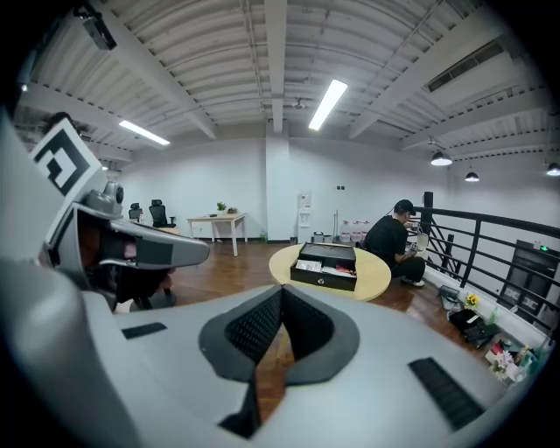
Question: How far away does pixel (387,142) sit from the point where this was shot (meters)?
Answer: about 2.82 m

Question: How far away does pixel (269,101) sit from the point where this was shot (meters)?
Answer: about 2.02 m

Question: How far away does pixel (338,248) sit from the point where this was shot (meters)?
Answer: about 0.61 m

Question: How far away does pixel (369,112) sit from the point where this was shot (meters)?
Answer: about 1.87 m

Question: How far away does pixel (380,175) sit from the point where this was shot (meters)?
Answer: about 3.00 m

